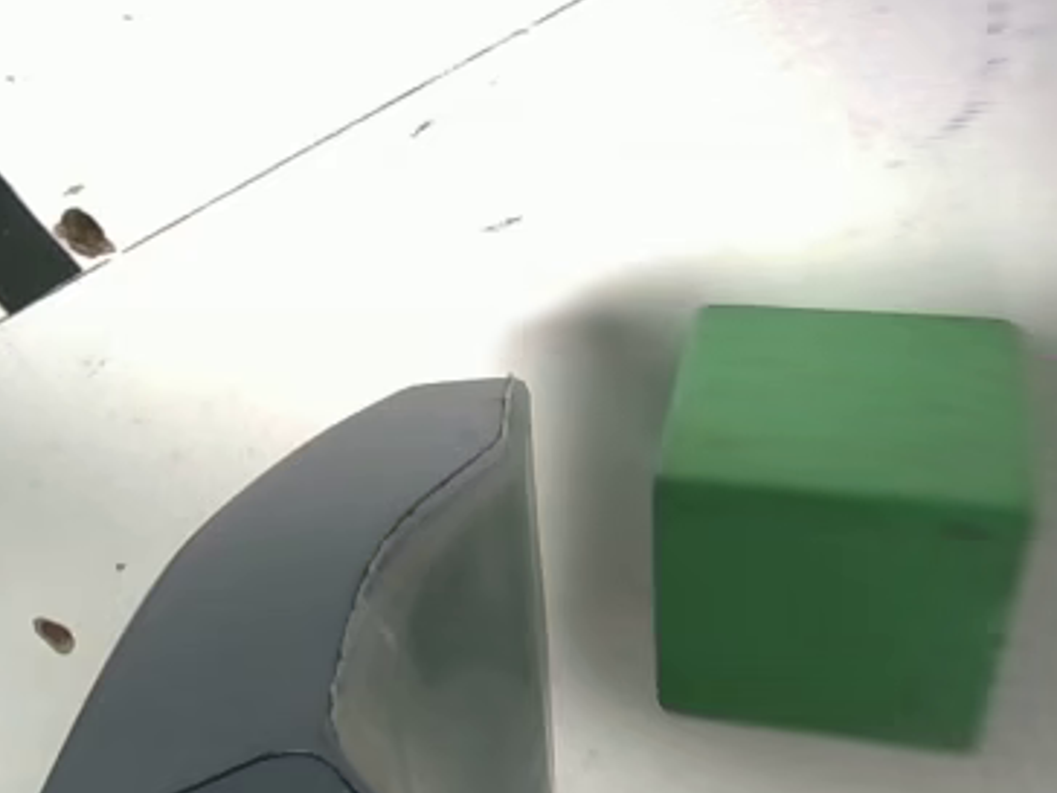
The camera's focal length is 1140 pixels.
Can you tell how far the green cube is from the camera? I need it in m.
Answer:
0.122 m.
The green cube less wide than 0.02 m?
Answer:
No.
